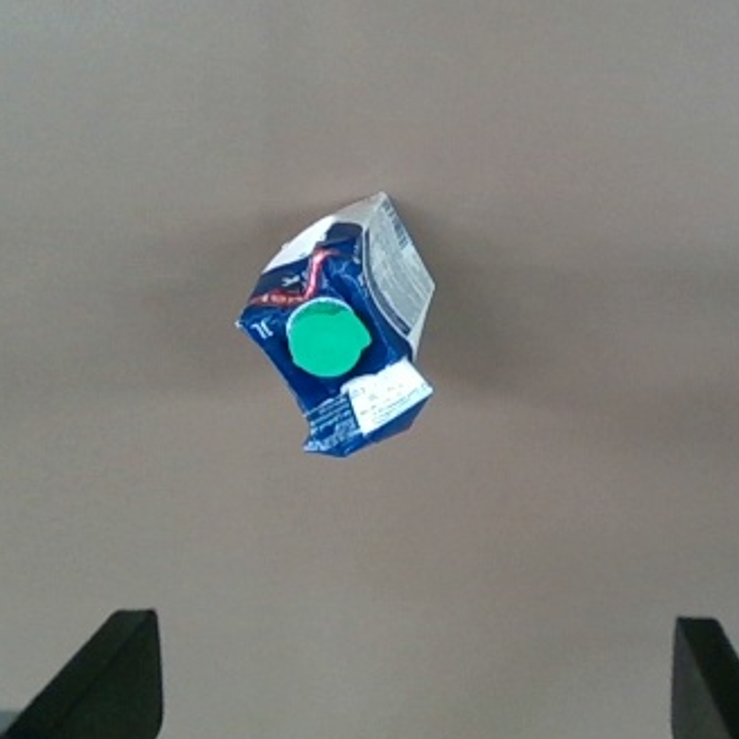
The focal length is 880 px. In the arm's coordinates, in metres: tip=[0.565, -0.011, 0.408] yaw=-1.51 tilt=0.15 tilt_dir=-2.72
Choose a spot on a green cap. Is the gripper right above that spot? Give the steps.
Green cap: at (330, 339)
Going straight down, the gripper lands at: (425, 255)
Offset right in the picture ~ -0.040 m
Offset up in the picture ~ 0.000 m
Picture right, in the arm's axes = (cos(yaw), sin(yaw)) = (cos(-1.51), sin(-1.51)) = (0.061, -0.998)
Picture up, in the arm's axes = (-sin(yaw), cos(yaw)) = (0.998, 0.061)
Move = offset right * picture right + offset up * picture up = -0.040 * (0.061, -0.998) + 0.000 * (0.998, 0.061) = (-0.002, 0.040) m
Goal = tip + move = (0.565, -0.011) + (-0.002, 0.040) = (0.563, 0.029) m
Length of the move = sqrt((-0.002)**2 + 0.040**2) = 0.040 m
Lined up (within 0.02 m)? 0.040 >= 0.02, so no
